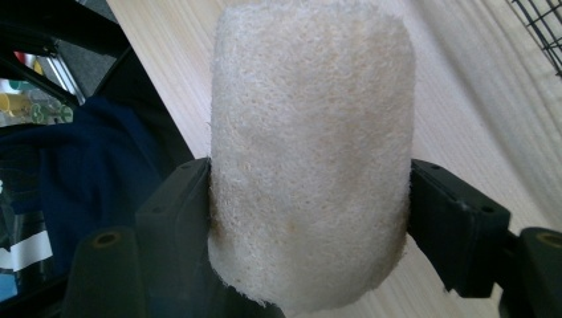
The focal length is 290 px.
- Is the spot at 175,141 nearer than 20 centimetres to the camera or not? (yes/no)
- no
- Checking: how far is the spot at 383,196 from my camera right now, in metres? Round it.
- ~0.08 metres
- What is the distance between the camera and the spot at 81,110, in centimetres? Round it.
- ~36 centimetres
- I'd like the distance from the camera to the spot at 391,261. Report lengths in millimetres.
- ~84 millimetres
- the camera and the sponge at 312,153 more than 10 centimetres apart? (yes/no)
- no
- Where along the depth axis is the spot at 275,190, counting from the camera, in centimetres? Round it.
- ~7 centimetres
